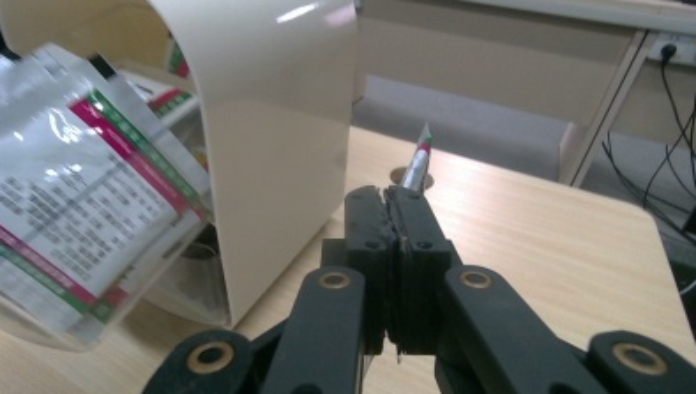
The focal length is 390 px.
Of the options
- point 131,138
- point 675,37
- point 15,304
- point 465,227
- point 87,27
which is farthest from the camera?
point 675,37

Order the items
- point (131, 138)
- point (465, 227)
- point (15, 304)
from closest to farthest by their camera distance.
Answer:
point (15, 304) → point (131, 138) → point (465, 227)

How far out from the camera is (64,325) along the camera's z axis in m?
0.14

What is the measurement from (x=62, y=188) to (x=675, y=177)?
2.16m

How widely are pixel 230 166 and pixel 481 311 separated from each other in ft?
0.47

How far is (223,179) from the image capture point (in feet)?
0.58

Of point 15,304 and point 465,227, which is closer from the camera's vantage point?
point 15,304

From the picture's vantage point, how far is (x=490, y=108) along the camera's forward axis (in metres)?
2.12

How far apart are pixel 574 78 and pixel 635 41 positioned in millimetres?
182

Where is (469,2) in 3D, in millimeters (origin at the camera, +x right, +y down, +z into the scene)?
(408, -655, 1279)

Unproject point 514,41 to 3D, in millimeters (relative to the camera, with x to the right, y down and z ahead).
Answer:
(565, -526, 1288)

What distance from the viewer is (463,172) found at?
448 millimetres

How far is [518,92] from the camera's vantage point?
4.498ft

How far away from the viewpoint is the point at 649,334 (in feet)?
0.93

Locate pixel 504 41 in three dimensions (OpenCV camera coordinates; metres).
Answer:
(0.534, -0.531, 1.300)

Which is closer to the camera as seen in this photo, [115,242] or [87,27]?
[115,242]

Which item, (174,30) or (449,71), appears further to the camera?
(449,71)

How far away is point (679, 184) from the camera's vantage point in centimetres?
164.3

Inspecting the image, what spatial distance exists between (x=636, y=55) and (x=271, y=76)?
1.41m

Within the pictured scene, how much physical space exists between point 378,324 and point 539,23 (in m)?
1.43

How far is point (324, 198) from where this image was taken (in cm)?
30.6

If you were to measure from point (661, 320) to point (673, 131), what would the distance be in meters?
1.33

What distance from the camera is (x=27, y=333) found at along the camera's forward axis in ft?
0.47
